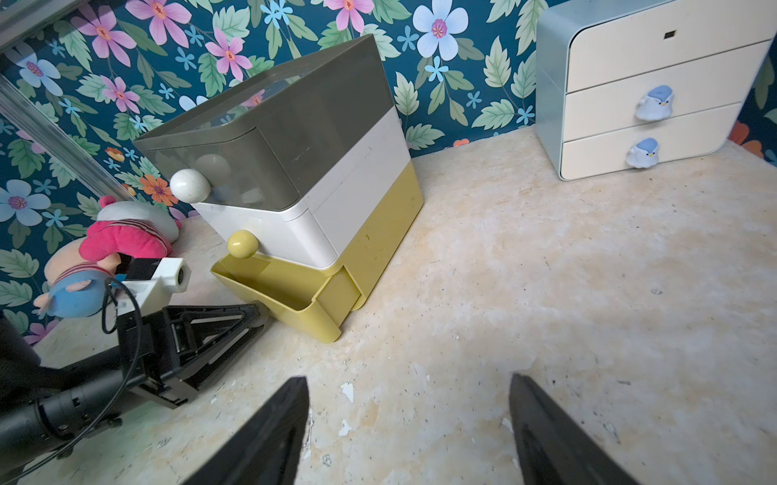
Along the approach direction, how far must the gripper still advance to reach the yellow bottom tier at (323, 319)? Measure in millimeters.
149 mm.

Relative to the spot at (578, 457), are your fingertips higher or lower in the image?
Higher.

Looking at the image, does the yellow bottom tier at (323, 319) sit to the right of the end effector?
No.

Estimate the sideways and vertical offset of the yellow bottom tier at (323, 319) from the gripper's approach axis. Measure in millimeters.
81 mm left and 106 mm down.

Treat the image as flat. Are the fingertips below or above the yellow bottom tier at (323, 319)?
Below.

